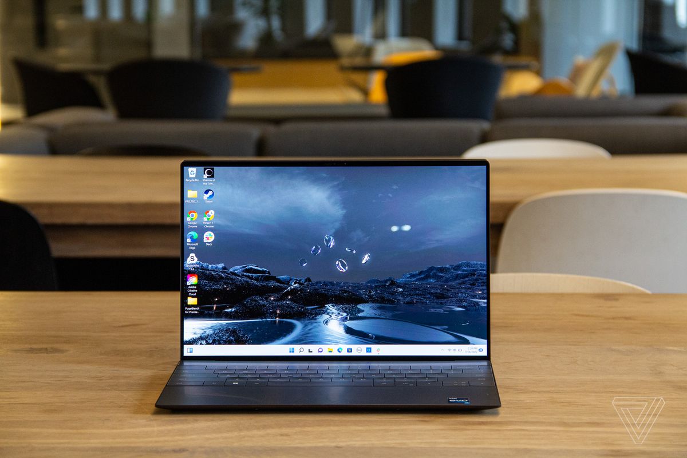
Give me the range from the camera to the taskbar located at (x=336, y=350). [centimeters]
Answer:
117.1cm, roughly.
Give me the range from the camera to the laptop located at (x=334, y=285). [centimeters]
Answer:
116.8cm, roughly.
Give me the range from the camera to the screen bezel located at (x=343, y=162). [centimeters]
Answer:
116.7cm, roughly.
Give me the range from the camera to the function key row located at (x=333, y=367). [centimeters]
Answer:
116.3cm, roughly.
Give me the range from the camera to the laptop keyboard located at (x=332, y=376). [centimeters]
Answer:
114.7cm, roughly.
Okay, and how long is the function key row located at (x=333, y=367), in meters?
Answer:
Probably 0.293m.
